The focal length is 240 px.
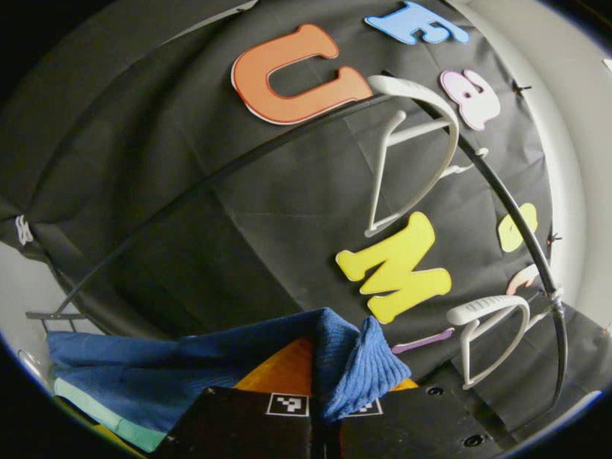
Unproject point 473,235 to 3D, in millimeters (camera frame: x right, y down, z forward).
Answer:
(517, 25, 604)

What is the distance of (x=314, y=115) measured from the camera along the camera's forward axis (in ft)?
1.546

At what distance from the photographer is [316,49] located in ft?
1.349

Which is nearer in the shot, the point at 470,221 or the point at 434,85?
the point at 434,85

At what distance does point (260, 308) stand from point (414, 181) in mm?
565

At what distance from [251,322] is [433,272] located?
561mm

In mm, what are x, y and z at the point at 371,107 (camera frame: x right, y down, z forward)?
(150, -327, 476)

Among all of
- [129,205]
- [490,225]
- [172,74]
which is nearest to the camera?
[172,74]

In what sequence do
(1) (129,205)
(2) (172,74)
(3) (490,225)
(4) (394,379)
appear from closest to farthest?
1. (4) (394,379)
2. (2) (172,74)
3. (1) (129,205)
4. (3) (490,225)

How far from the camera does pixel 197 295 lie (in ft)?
1.987

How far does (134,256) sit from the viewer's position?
556 millimetres

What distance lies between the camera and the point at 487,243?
613 mm

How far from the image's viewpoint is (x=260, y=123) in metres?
0.470

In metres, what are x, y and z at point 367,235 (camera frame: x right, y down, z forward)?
(0.150, 0.016, 0.564)

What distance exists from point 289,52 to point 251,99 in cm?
16.8

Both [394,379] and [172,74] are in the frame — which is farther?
[172,74]

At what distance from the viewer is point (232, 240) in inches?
21.95

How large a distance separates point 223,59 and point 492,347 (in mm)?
1504

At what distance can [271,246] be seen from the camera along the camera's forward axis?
57.0cm

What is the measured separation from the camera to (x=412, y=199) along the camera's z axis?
54.9 cm

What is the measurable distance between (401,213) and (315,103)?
364mm

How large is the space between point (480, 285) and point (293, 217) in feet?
2.235

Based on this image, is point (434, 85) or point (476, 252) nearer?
point (434, 85)
